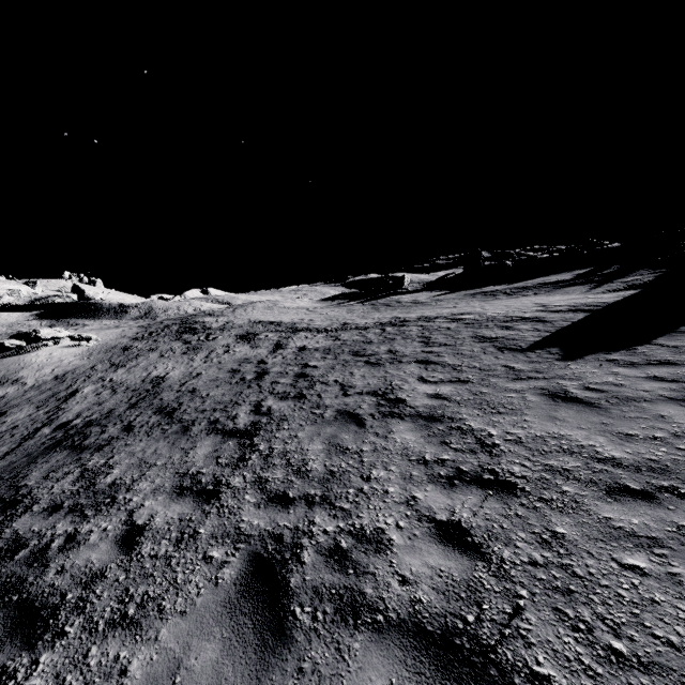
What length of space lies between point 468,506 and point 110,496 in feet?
18.6

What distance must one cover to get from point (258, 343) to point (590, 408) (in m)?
17.5

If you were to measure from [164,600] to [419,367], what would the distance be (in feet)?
25.7

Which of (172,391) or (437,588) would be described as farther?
(172,391)

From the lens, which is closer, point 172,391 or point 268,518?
point 268,518

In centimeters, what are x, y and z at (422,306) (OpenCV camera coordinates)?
(689, -310, 2961)

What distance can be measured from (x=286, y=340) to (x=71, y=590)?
16367 mm

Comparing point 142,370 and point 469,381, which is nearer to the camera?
point 469,381

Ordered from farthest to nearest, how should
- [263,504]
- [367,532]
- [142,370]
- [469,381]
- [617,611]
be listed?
[142,370] > [469,381] > [263,504] > [367,532] > [617,611]

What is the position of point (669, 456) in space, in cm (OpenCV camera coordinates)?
(404, 141, 423)

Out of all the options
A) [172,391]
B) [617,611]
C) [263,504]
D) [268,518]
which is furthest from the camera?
[172,391]

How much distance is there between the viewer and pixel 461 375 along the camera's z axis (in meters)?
8.62

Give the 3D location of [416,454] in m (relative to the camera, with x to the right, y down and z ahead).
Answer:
(1.14, 1.72, 5.26)

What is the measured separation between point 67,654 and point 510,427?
593 cm

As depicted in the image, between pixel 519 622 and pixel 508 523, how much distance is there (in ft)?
3.53

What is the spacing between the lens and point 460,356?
33.7ft

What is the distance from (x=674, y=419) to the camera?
5055 mm

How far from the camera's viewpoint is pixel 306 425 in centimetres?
716

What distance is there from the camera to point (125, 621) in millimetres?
3260

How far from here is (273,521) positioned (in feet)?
14.1

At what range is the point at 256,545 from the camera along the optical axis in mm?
3943

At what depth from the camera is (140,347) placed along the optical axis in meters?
24.4

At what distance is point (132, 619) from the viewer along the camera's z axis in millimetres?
3270
